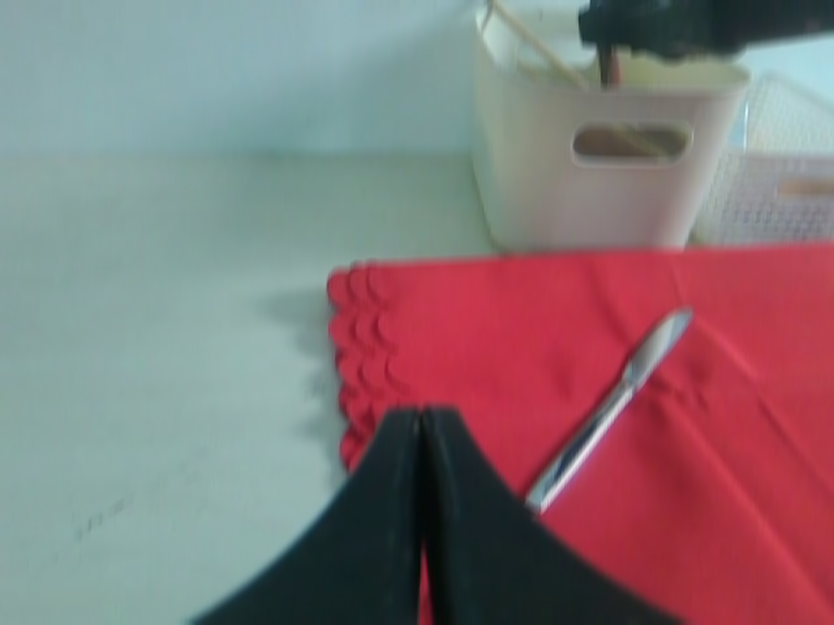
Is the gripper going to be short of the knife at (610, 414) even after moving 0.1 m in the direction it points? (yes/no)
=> yes
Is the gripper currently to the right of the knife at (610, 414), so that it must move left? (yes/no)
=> no
